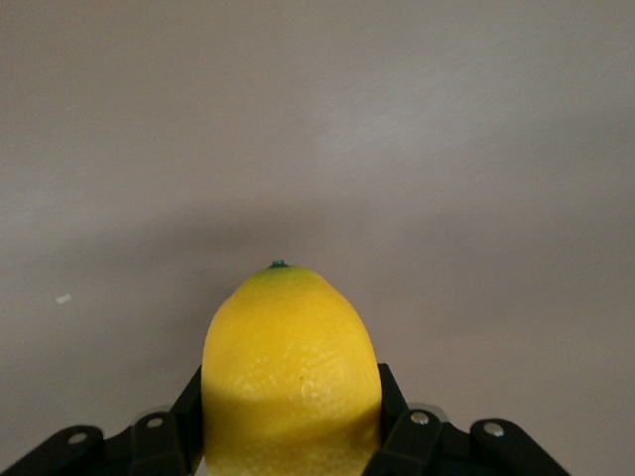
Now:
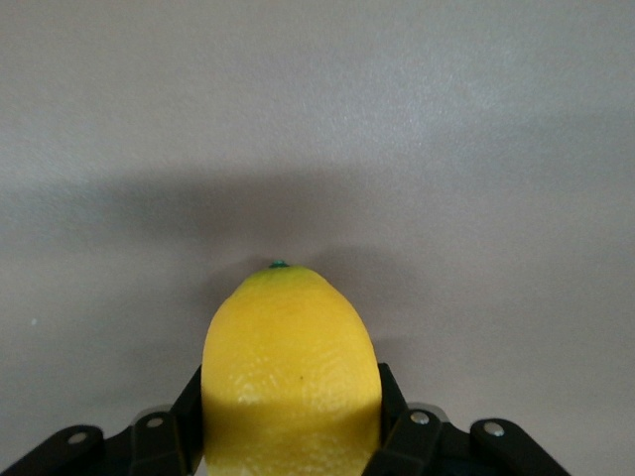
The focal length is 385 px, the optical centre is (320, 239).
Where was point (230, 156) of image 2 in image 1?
[357, 162]
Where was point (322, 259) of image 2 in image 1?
[419, 222]
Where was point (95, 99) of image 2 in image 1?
[272, 136]
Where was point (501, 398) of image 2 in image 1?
[545, 306]
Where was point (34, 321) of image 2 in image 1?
[233, 285]
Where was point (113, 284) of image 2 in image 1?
[285, 253]
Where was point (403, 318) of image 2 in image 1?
[474, 257]
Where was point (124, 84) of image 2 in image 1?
[289, 125]
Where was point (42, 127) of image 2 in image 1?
[239, 157]
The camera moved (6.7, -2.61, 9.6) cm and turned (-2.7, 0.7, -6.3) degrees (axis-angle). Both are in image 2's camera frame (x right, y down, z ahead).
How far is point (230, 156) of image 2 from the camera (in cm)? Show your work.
Same point in image 1: (357, 162)
Lens distortion: small
With the camera's turn undone = (357, 162) rotated by (2.7, -0.7, 6.3) degrees = (362, 147)
Parallax in x = 362 - 230 = 132 px
Pixels from centre = 362 - 320 = 42 px
Depth = (focal length · move right - pixels from centre · move ahead) / parallax = (385 · 6.7 - 42 · 9.6) / 132 = (2579.5 - 403.2) / 132 = 2176.3 / 132 = 16.5 cm
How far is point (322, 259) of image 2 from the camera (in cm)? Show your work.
Same point in image 1: (419, 222)
Lens distortion: small
With the camera's turn undone = (419, 222) rotated by (2.7, -0.7, 6.3) degrees = (417, 215)
Parallax in x = 417 - 322 = 95 px
Pixels from centre = 417 - 320 = 97 px
Depth = (focal length · move right - pixels from centre · move ahead) / parallax = (385 · 6.7 - 97 · 9.6) / 95 = (2579.5 - 931.2) / 95 = 1648.3 / 95 = 17.4 cm
